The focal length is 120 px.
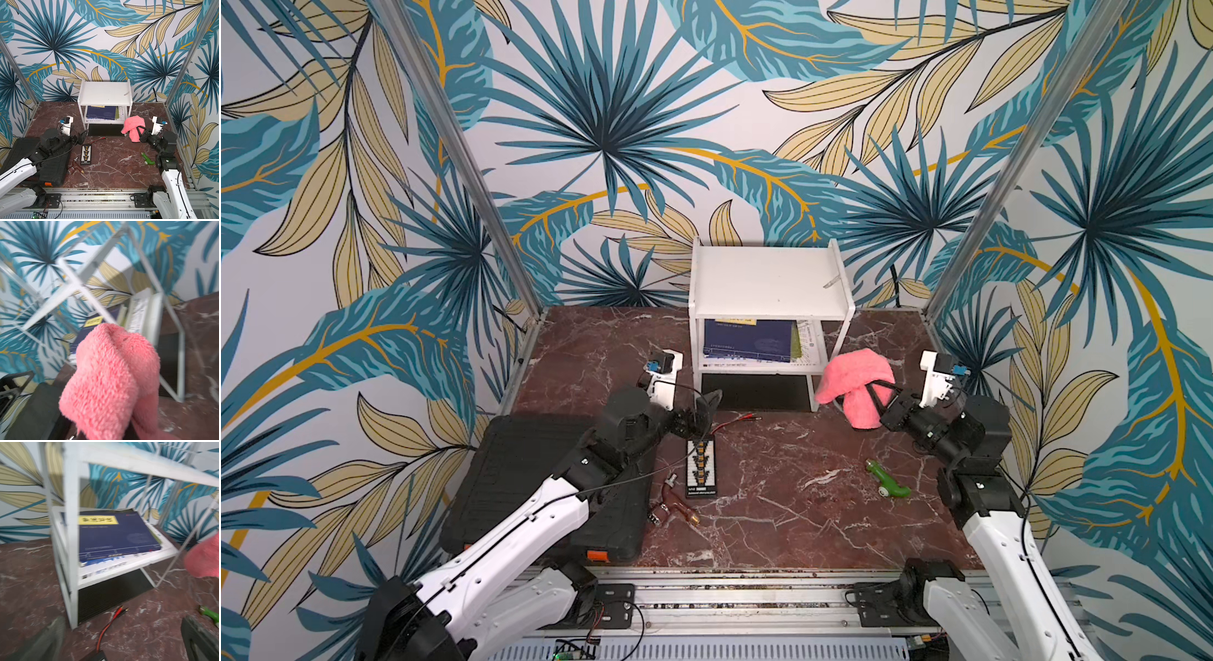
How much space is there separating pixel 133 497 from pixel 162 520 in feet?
1.06

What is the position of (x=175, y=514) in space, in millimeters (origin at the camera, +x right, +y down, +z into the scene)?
(435, -225, 756)

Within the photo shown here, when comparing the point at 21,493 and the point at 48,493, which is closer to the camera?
the point at 48,493

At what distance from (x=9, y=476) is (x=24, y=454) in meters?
0.07

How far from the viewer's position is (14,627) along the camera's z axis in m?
0.31

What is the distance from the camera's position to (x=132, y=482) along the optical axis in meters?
0.58

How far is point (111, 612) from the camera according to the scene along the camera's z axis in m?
0.36

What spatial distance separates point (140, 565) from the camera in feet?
0.87

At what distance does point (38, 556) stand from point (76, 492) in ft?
1.35

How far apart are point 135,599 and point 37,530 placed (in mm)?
447

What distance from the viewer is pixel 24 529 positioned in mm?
496

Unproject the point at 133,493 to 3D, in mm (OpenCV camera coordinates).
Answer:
(128, -282, 622)

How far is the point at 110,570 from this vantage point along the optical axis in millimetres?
231

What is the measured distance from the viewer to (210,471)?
0.55 meters

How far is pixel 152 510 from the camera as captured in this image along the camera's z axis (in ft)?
2.52

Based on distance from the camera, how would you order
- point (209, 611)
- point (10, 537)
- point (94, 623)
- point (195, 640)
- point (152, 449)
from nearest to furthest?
point (195, 640), point (94, 623), point (209, 611), point (10, 537), point (152, 449)

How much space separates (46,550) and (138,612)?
386 mm

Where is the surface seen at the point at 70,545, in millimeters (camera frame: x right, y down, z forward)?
(-44, -6, 150)

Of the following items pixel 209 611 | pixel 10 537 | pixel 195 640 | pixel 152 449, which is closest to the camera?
pixel 195 640

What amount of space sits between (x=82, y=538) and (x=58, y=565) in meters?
0.23

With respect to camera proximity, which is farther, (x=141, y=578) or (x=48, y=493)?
(x=141, y=578)

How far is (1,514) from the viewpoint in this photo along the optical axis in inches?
17.20

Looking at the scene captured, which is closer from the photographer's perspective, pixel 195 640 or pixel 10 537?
pixel 195 640
